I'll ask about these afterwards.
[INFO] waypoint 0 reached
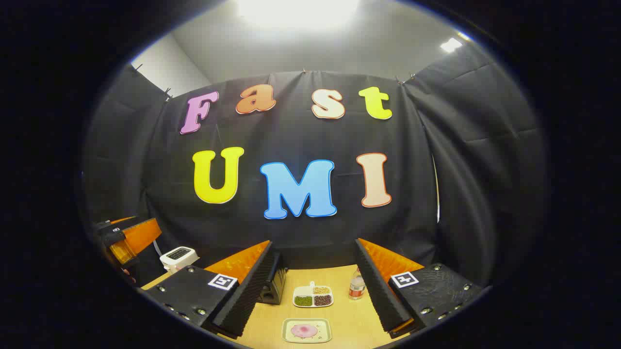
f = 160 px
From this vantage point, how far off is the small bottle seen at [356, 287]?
15.3 inches
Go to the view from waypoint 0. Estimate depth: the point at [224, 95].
28.5 inches
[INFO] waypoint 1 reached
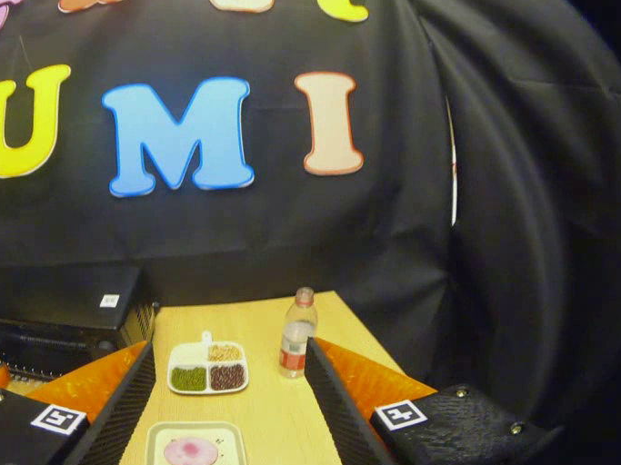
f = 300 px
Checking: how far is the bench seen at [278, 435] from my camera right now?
14.1 inches
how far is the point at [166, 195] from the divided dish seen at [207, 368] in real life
17.0 inches
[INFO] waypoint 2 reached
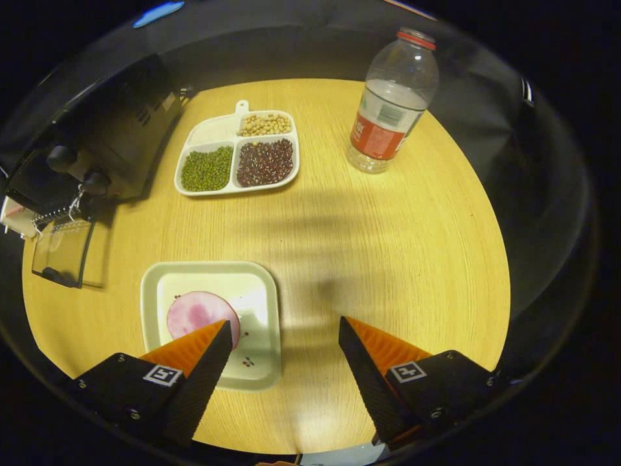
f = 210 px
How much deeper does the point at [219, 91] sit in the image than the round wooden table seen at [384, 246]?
3.9 inches
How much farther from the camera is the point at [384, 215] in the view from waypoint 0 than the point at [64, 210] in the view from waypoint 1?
7.4 inches
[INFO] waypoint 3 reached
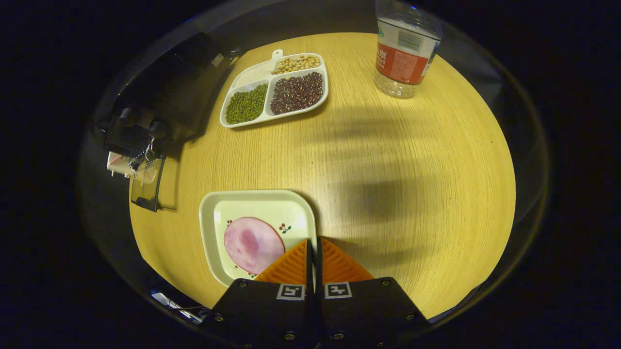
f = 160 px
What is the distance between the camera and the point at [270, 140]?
6.6 inches
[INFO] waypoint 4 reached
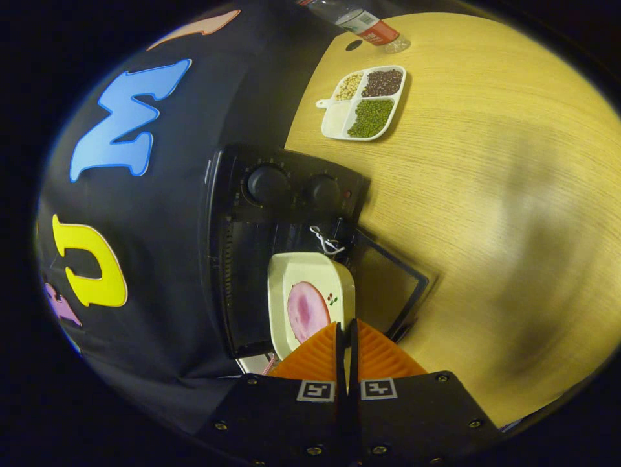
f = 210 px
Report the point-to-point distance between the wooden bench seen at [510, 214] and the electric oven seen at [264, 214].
9.5 inches
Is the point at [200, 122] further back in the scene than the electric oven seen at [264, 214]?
yes
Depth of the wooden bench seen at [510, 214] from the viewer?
4.7 inches
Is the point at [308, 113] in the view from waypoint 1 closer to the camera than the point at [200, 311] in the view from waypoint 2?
no
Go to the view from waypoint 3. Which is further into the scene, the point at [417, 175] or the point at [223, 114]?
the point at [223, 114]
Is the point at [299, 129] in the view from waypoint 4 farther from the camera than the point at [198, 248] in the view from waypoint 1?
no
